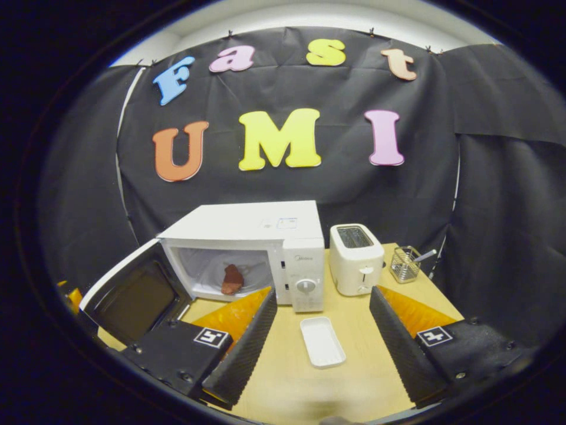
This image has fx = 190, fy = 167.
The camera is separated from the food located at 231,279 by 51.8 cm.
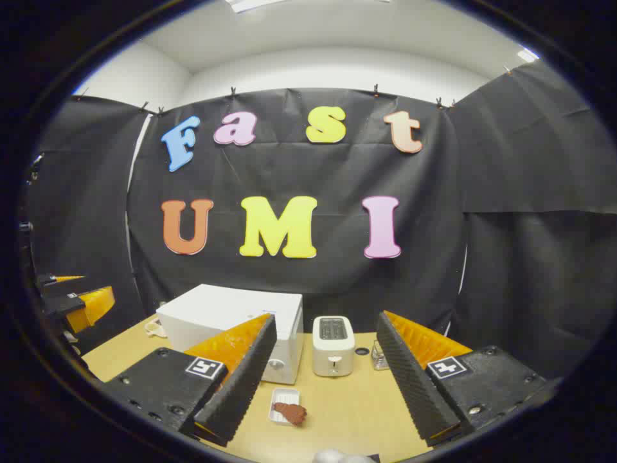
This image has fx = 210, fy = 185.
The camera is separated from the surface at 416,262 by 84.7 cm.
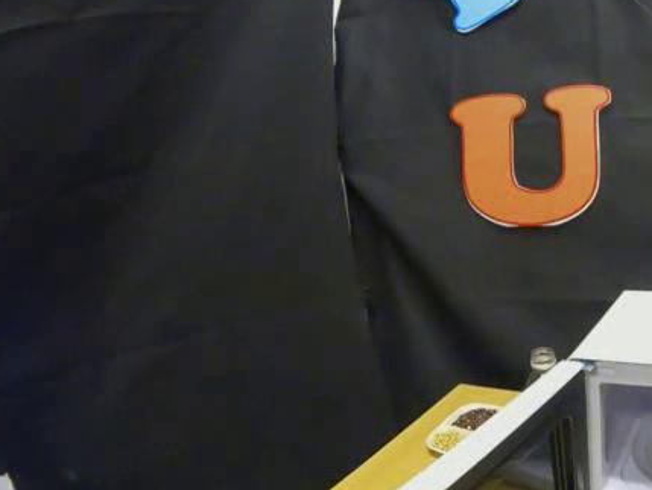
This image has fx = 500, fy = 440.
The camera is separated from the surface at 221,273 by 92.3 cm.
